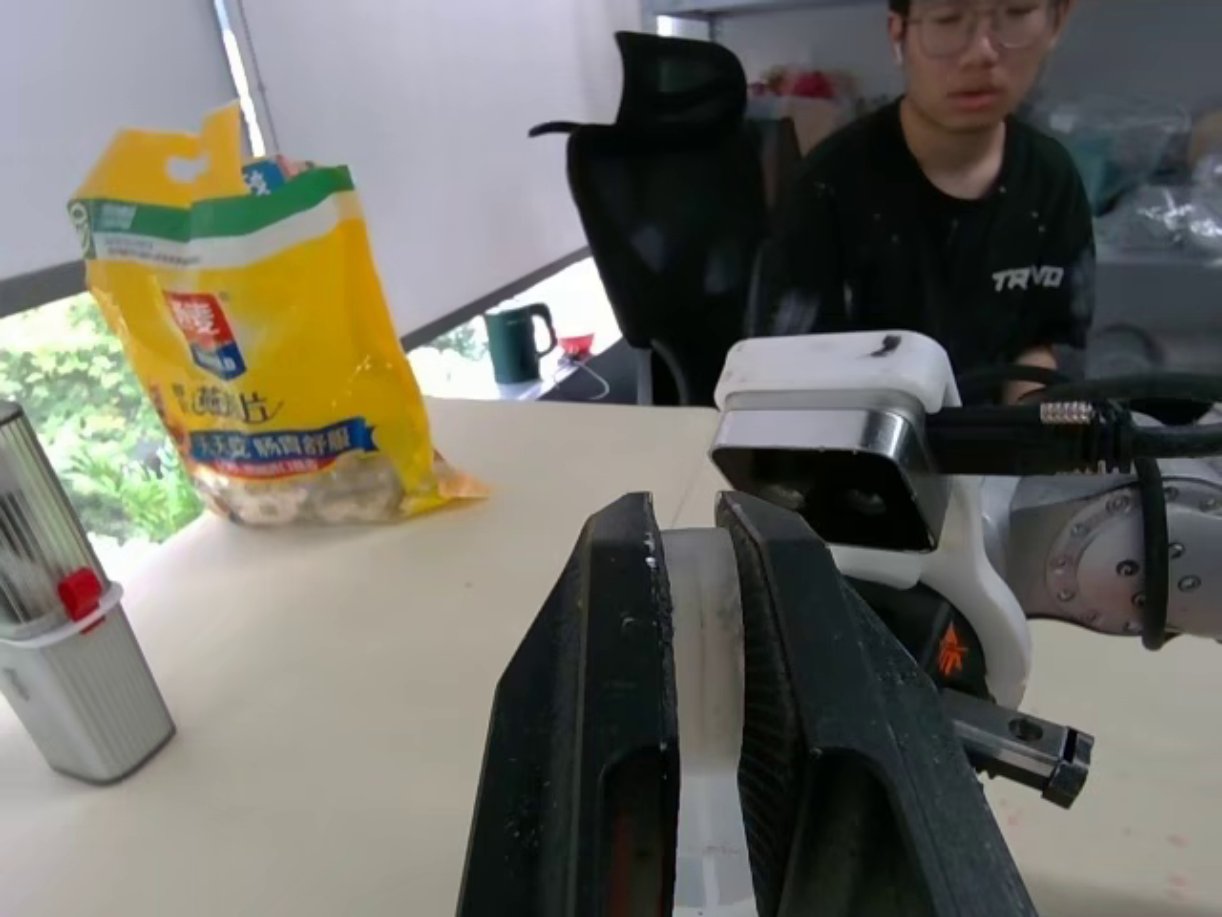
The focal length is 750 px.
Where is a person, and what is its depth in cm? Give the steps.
Pixel: (955, 172)
Endpoints: (795, 189), (1085, 189)
Span in the image = 1085 − 795 = 290 px
True span ≈ 37.8 cm
Depth = focal length × true span / span in the image = 750 × 37.8 / 290 = 97.8 cm
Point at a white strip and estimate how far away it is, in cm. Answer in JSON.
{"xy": [705, 726], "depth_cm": 8.0}
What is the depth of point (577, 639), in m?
0.069
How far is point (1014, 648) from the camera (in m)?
0.178
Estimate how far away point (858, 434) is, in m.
0.143
